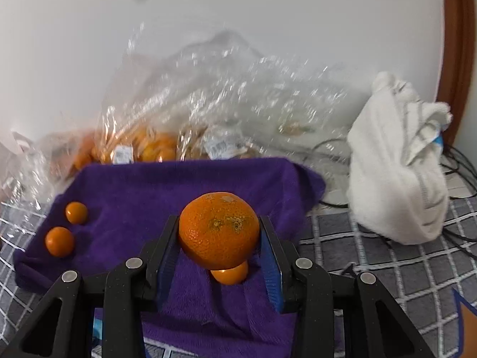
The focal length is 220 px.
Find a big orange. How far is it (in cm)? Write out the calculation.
Pixel: (219, 229)
Opposite edges: (178, 231), (259, 231)
Span in the image = 259 - 178 = 81 px
Actual span ≈ 3.9 cm
Depth = focal length · actual span / span in the image = 220 · 3.9 / 81 = 10.6 cm
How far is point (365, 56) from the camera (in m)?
0.278
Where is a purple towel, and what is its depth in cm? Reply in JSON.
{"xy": [233, 324], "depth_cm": 14.7}
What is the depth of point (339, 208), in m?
0.220
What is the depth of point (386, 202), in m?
0.159
